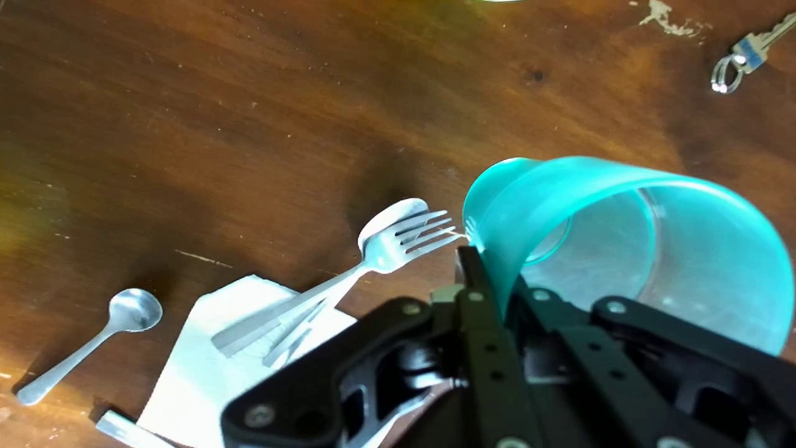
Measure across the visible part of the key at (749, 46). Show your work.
Physical size ~ 2.2 cm
Edge pixels: (741, 38), (764, 62)
Size in pixels = sqrt((764 - 741)**2 + (62 - 38)**2) = 33 px
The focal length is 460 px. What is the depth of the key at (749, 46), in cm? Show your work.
Depth = focal length * physical size / size in pixels = 460 * 2.2 / 33 = 30.7 cm
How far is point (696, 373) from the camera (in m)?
0.102
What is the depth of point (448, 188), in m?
0.301
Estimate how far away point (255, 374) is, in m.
0.321
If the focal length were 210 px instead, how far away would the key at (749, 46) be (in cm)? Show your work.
Depth = focal length * physical size / size in pixels = 210 * 2.2 / 33 = 14.0 cm
